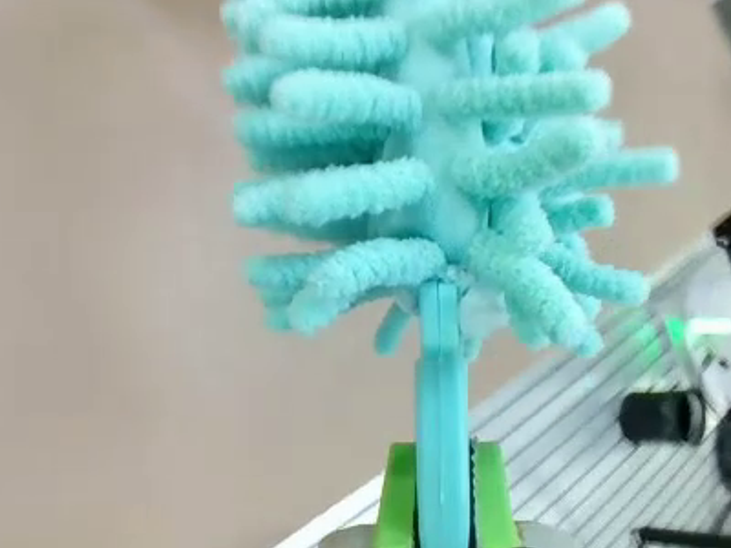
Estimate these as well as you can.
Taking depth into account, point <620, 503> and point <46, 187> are 83 cm apart.
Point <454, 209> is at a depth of 12 cm.
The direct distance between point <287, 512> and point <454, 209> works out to 43 cm.
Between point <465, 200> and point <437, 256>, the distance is 1 cm.
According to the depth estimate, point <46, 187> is 44 cm from the camera.
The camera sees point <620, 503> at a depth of 86 cm.
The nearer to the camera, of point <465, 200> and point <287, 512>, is point <465, 200>.
